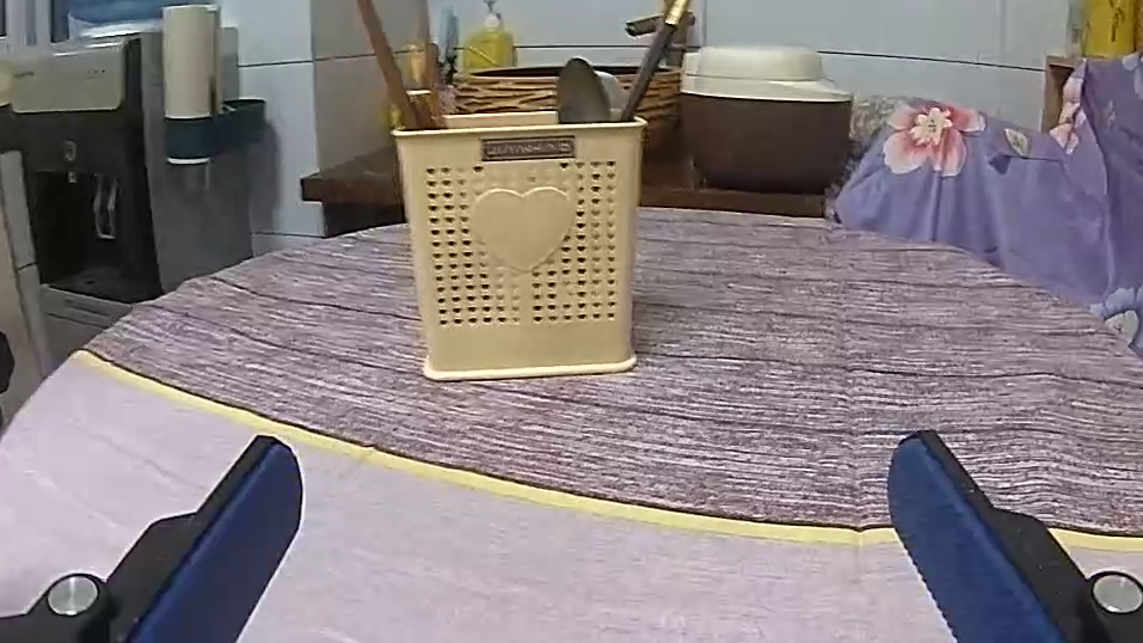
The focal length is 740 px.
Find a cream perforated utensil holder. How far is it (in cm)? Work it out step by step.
Location: (522, 206)
Edge pixels: (412, 250), (634, 239)
Apparent size = sqrt((634 - 412)^2 + (250 - 239)^2) = 222 px
True size: about 13.0 cm
Distance = focal length * true size / apparent size = 740 * 13.0 / 222 = 43.3 cm
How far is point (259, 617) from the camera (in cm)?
23.5
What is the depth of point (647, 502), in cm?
32.1
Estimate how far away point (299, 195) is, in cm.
118.4
